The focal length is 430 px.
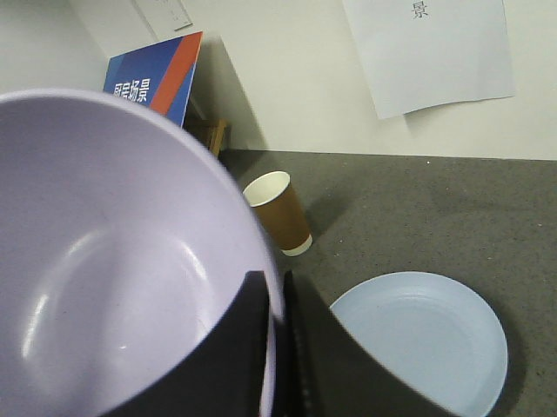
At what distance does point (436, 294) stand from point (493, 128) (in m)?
0.318

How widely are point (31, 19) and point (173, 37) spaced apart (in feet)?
1.404

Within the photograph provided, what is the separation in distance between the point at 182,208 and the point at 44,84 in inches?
47.82

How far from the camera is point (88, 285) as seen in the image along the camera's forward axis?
0.166 metres

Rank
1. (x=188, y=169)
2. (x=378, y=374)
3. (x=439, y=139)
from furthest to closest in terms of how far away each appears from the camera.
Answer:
(x=439, y=139) → (x=188, y=169) → (x=378, y=374)

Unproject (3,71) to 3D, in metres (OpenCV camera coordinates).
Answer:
(-0.712, -0.314, 1.113)

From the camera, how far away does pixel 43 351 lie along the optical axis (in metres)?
0.159

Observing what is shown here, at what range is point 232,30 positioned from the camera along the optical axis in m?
0.902

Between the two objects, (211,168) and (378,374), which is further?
(211,168)

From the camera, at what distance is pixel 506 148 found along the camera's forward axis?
70.1 centimetres

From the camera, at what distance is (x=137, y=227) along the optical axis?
165 millimetres

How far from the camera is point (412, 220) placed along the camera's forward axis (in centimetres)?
68.1

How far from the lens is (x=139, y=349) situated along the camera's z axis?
158 mm

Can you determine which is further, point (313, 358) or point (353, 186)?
point (353, 186)

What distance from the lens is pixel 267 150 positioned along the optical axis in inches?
44.27

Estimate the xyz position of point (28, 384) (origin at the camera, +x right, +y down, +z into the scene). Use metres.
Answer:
(-0.090, 0.068, 0.154)

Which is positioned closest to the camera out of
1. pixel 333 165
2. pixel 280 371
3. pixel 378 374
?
pixel 378 374

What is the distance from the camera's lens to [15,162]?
5.63 inches

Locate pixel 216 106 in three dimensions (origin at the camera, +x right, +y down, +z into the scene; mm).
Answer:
(-170, -230, 1131)

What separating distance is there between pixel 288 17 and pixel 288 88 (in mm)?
161

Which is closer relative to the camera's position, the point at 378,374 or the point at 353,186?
the point at 378,374

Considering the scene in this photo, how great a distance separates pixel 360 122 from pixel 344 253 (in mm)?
305

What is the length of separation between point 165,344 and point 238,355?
0.305 feet
